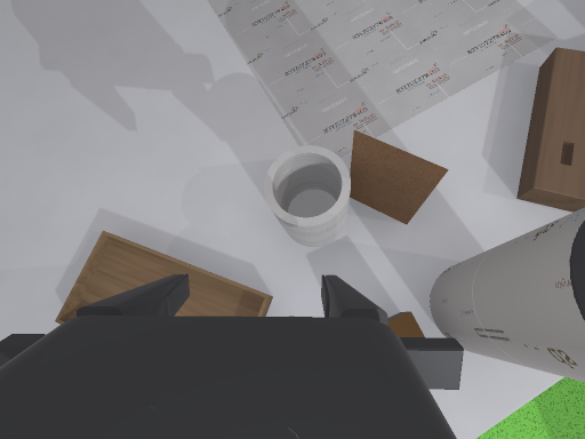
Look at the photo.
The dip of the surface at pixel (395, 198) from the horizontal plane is 90 degrees.
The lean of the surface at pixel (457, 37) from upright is 90 degrees.
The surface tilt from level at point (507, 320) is 90 degrees.
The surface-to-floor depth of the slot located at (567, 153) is 0.3in.
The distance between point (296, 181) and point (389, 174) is 2.5in.
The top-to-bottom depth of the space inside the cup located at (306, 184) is 2.0in.
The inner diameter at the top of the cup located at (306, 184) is 1.5in.
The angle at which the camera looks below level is 72 degrees.
